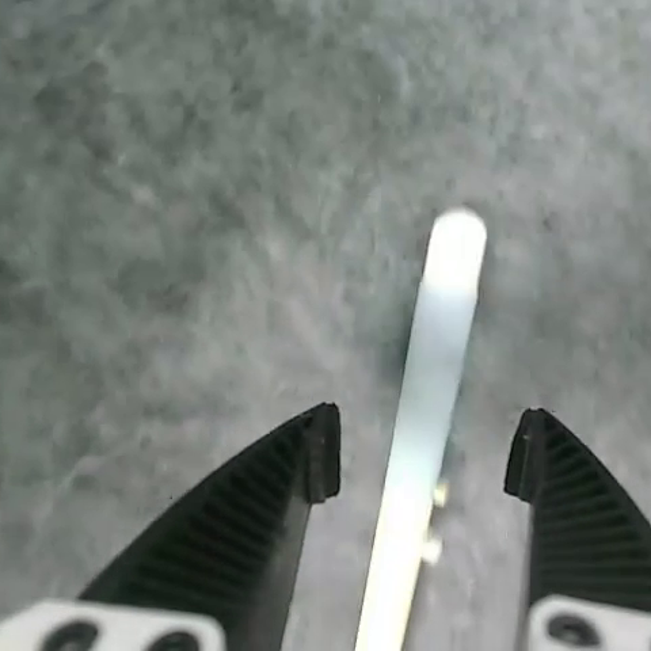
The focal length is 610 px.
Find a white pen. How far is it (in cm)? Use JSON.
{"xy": [449, 290], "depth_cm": 13.1}
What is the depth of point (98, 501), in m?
0.149
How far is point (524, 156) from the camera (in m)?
0.122
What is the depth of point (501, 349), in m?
0.136
